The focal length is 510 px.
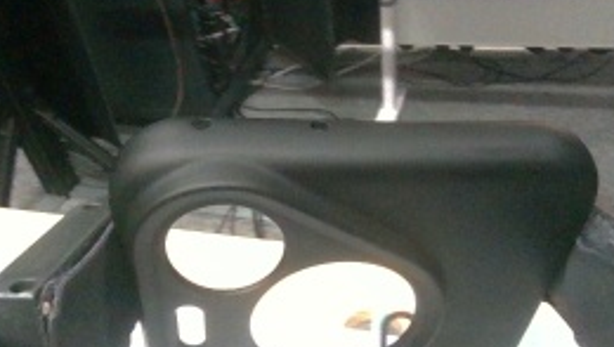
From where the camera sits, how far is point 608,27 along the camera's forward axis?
1.403 metres

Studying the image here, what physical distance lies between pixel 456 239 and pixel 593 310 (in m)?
0.025

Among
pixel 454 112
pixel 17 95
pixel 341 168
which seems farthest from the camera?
pixel 454 112

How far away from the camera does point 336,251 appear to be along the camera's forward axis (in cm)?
8.0

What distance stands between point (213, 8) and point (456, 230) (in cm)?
183.2

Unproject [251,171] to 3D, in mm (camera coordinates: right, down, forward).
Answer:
(-8, 0, 75)

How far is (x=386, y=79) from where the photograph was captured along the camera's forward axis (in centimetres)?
166.6

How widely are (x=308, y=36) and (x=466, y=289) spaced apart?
5.692 feet

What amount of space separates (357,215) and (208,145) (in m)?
0.025

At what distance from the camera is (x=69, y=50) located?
1.355 metres

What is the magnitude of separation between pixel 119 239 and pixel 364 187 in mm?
40

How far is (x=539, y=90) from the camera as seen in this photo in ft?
5.815

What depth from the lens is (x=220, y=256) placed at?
477mm

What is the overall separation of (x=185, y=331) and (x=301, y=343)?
30.1 centimetres

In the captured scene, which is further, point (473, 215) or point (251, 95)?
point (251, 95)

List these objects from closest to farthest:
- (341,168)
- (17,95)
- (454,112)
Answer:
(341,168) → (17,95) → (454,112)

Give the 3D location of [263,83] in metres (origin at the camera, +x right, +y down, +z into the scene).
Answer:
(-0.173, -0.351, 2.026)

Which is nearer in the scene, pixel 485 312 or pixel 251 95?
pixel 485 312

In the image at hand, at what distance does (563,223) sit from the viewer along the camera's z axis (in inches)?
3.28

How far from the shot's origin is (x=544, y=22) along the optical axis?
56.72 inches

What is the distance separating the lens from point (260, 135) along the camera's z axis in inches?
3.06

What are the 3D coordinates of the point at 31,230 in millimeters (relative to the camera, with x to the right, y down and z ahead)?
(-293, 60, 534)

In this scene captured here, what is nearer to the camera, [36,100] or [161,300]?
[161,300]
